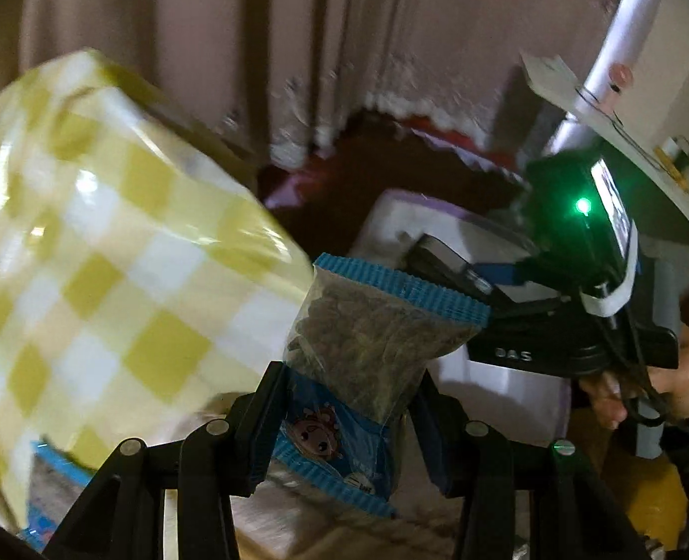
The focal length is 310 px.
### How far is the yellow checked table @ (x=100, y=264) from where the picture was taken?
The depth is 21cm.

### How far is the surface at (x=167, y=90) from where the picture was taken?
The depth is 48cm.

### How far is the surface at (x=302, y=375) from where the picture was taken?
The depth is 11cm.

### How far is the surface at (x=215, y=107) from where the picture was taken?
The depth is 60cm.

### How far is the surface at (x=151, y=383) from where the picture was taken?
The depth is 17cm.

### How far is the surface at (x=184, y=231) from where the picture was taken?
The depth is 23cm.

